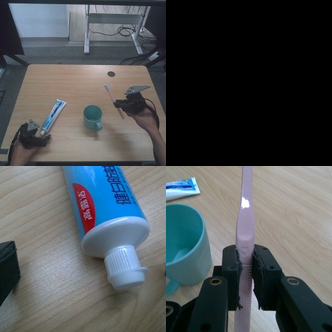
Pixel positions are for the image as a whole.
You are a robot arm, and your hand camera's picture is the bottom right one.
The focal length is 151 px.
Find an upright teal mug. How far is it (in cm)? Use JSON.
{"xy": [171, 245], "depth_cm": 24.5}
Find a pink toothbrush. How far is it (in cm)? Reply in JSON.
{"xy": [245, 218], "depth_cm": 9.2}
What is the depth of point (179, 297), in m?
0.233
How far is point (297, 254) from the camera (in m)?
0.260
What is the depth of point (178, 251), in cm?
26.5
